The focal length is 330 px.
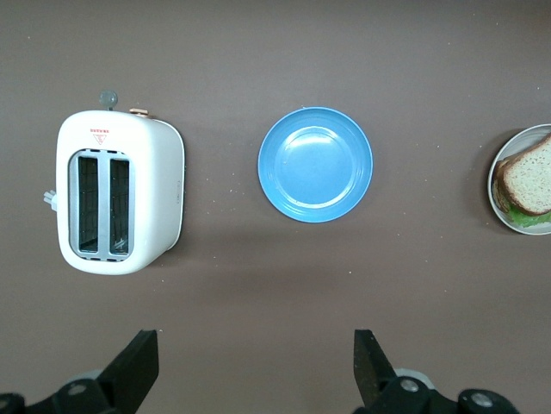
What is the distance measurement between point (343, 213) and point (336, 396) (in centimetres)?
38.0

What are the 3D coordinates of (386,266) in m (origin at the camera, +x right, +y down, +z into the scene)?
(0.206, 0.105, 0.632)

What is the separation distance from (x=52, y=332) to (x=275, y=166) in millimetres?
533

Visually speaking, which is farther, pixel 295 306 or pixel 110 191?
pixel 295 306

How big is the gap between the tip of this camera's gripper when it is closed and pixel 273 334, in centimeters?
51.5

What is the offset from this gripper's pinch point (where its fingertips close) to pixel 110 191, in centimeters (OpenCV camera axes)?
(-21.6, -8.8, 28.3)

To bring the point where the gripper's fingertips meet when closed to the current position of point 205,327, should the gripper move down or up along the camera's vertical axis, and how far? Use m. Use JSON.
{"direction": "down", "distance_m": 0.162}

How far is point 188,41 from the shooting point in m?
0.562

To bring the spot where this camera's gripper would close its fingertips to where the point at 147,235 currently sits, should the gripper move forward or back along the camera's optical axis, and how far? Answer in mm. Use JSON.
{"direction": "forward", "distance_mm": 288}

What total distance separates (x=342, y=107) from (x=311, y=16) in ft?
0.521

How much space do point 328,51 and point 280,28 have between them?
90mm

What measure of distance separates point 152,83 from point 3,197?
13.47 inches

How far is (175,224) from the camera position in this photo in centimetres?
55.7

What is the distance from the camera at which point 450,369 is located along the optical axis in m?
0.668

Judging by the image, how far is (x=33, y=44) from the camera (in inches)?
21.90

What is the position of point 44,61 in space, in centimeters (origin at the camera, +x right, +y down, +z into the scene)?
(-39.8, -25.3, 56.1)

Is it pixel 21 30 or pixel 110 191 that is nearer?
pixel 110 191

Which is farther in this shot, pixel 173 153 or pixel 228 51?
pixel 228 51

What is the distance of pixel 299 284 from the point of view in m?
0.633

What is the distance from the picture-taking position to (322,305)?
2.102 ft

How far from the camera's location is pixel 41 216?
1.974ft

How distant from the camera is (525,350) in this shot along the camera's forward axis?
0.665 meters

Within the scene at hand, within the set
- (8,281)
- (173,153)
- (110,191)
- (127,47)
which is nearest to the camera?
(110,191)

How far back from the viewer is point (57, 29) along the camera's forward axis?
554 millimetres

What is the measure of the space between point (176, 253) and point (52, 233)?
229mm

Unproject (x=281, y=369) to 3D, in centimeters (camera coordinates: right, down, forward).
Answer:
(0.5, 31.5, 65.9)

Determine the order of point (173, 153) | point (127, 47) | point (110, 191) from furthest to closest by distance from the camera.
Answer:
point (127, 47), point (173, 153), point (110, 191)
